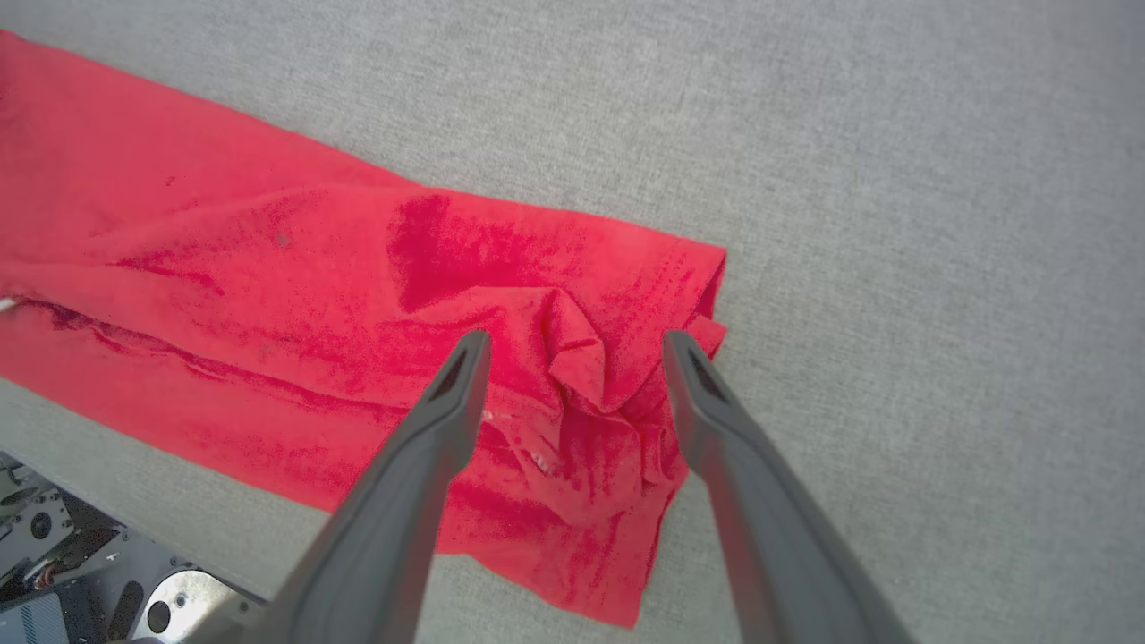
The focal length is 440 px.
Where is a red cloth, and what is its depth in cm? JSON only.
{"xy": [252, 283], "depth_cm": 17.2}
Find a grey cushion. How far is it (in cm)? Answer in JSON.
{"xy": [888, 141], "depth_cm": 17.9}
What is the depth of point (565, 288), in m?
0.159
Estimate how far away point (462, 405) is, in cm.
8.4
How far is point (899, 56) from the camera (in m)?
0.188
